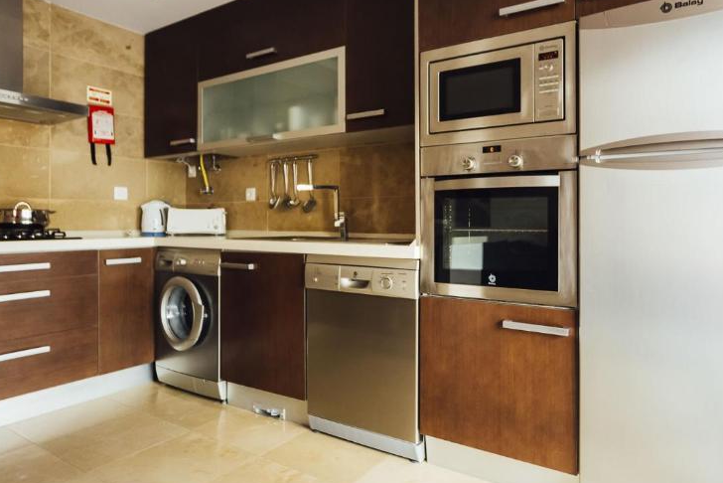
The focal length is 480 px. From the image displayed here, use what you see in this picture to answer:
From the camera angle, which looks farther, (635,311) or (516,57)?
(516,57)

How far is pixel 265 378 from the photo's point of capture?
8.11 ft

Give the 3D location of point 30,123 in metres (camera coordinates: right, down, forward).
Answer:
(-1.95, -0.70, 3.05)

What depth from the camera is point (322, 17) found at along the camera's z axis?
253cm

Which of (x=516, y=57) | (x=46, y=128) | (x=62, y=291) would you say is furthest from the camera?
(x=46, y=128)

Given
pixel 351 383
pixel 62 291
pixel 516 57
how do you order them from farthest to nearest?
pixel 62 291 → pixel 351 383 → pixel 516 57

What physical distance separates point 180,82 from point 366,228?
1654 millimetres

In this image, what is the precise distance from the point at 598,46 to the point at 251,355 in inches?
81.7

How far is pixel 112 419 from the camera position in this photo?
8.27 feet

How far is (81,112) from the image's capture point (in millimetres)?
2842

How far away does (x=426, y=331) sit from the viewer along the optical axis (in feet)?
6.33

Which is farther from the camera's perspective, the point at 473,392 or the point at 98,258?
the point at 98,258

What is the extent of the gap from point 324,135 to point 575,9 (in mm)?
1349

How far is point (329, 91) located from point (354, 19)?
0.37m

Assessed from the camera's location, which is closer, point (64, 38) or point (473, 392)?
point (473, 392)

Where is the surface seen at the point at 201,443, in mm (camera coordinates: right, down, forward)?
(-713, 914, 2221)

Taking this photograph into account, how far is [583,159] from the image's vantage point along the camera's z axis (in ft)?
5.07

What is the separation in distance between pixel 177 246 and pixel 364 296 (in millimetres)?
1369

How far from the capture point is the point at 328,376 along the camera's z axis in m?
2.22

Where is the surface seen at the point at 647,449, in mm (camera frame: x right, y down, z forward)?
(895, 652, 1411)

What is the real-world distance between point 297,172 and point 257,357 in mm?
1209

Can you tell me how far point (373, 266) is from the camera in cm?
205

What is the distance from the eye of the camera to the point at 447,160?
1.88 meters
